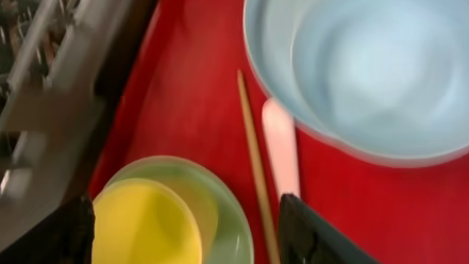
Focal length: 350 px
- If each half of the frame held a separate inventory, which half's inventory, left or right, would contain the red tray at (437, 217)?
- Right.
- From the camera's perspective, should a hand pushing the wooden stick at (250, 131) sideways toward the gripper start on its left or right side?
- Right.
